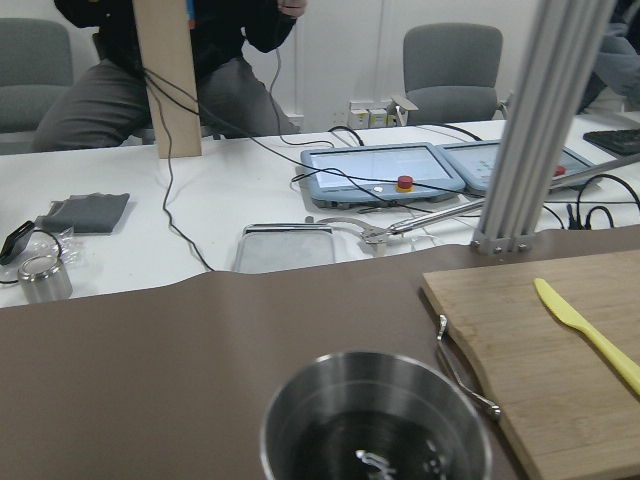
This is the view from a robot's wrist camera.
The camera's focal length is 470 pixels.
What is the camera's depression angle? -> 34 deg
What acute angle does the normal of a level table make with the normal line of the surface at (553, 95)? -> 90 deg
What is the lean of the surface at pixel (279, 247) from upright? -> 89 deg
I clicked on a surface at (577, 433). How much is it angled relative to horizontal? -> 1 deg
